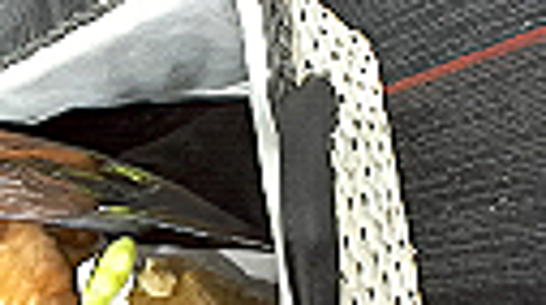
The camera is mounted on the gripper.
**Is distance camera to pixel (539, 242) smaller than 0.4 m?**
yes

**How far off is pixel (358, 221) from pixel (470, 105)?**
0.136 m

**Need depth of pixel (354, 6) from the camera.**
0.317 m

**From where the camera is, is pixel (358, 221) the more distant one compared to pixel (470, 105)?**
no

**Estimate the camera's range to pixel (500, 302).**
0.262 m

